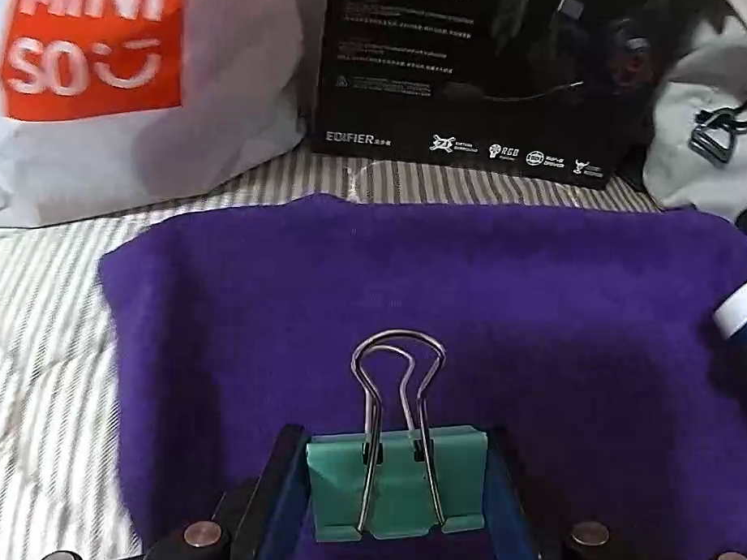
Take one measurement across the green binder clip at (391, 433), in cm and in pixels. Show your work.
Physical size ≈ 3.7 cm
Endpoints: (308, 441), (472, 426)
Apparent size = √((472 − 308)² + (441 − 426)²) = 165 px
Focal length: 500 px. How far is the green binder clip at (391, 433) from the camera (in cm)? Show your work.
Distance = focal length × physical size / apparent size = 500 × 3.7 / 165 = 11.2 cm
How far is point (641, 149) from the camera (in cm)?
33.2
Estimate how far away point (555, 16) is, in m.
0.224
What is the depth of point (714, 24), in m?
0.217
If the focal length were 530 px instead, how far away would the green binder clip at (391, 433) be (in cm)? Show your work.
Distance = focal length × physical size / apparent size = 530 × 3.7 / 165 = 11.9 cm
